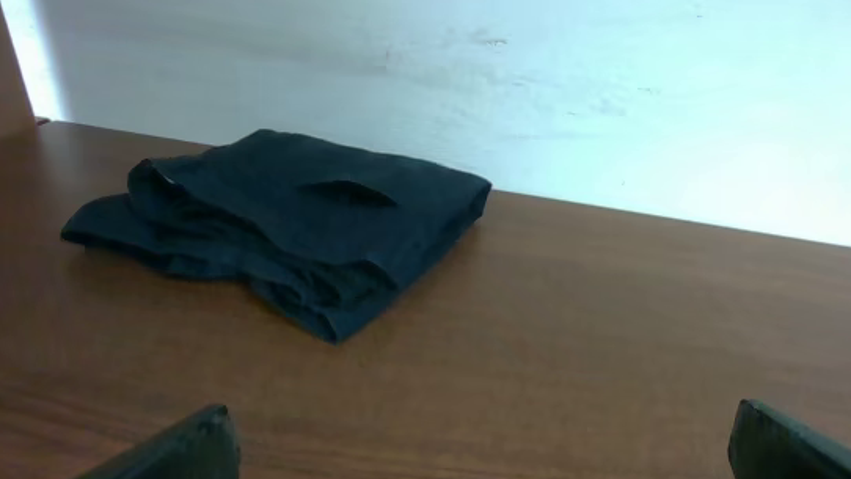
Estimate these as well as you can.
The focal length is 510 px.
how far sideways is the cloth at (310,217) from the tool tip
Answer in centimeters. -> Left: 15 centimeters.
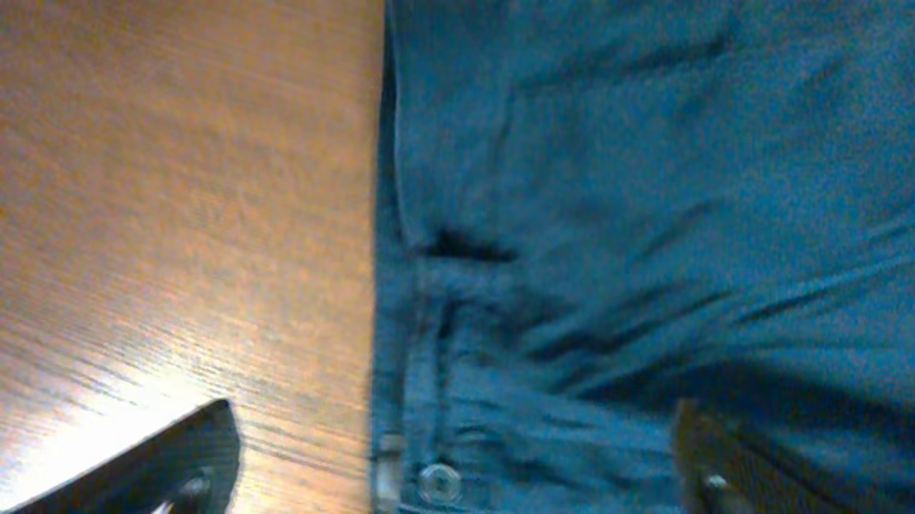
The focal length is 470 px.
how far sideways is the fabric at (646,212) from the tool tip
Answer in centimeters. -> Right: 8 centimeters.
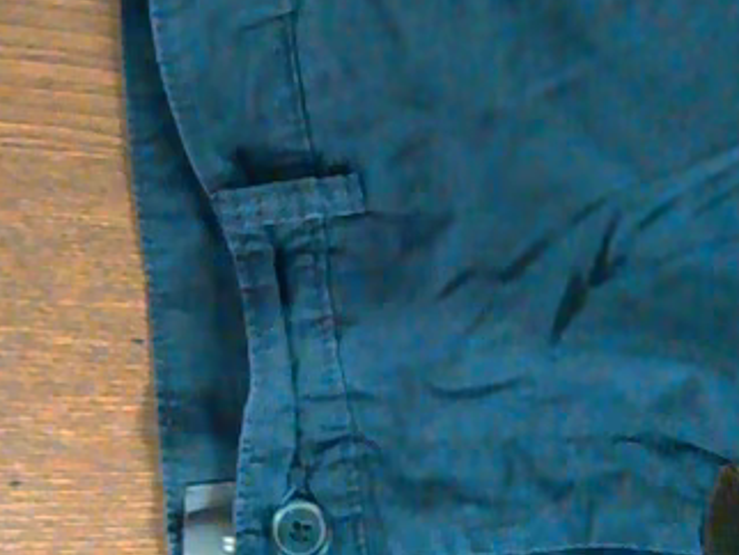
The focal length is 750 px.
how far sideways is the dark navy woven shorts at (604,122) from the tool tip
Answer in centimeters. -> Right: 9 centimeters.
